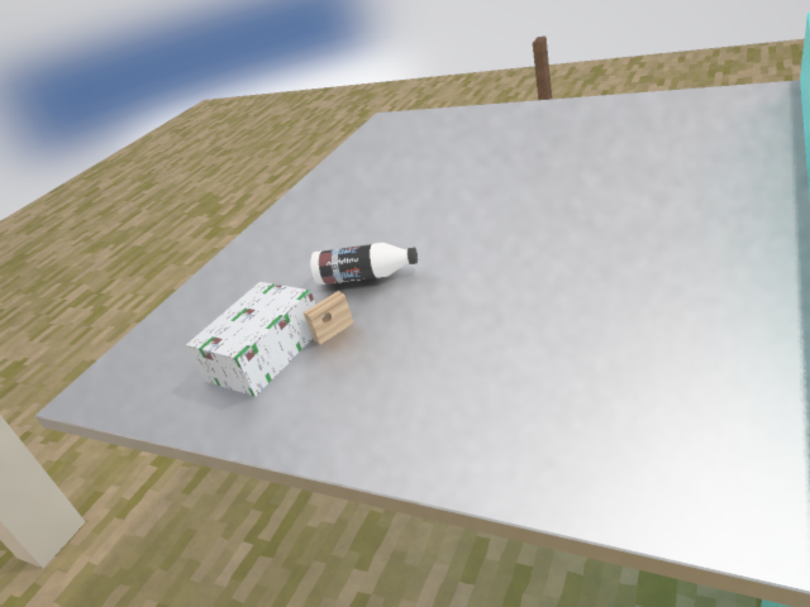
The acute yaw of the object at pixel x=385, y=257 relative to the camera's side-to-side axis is 7 degrees.
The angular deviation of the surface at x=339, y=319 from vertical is 0 degrees.
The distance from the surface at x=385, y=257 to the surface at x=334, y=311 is 0.157 m.
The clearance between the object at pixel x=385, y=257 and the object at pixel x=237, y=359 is 0.089 m.
